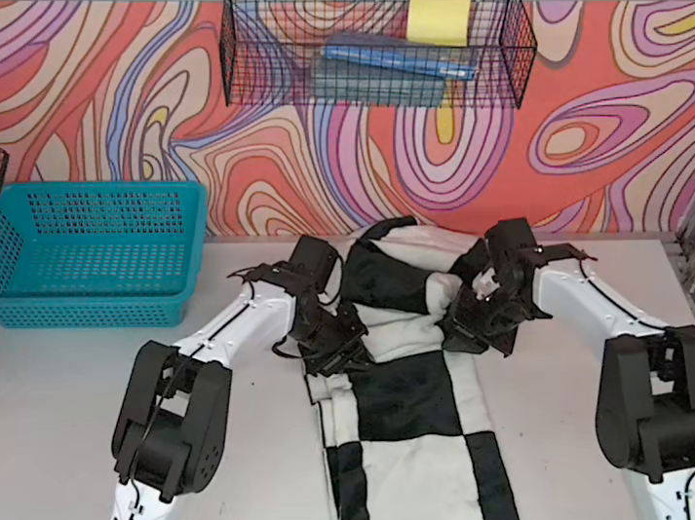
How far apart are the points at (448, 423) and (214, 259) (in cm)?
52.0
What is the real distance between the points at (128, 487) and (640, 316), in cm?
52.0
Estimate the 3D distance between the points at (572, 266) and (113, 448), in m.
0.533
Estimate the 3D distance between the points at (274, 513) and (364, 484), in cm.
12.1
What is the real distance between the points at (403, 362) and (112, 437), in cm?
49.2
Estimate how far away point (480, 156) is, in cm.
114.7
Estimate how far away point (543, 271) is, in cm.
81.3
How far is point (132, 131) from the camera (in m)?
1.106
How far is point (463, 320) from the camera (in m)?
0.985
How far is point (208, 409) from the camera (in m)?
0.650
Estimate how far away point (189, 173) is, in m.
1.164
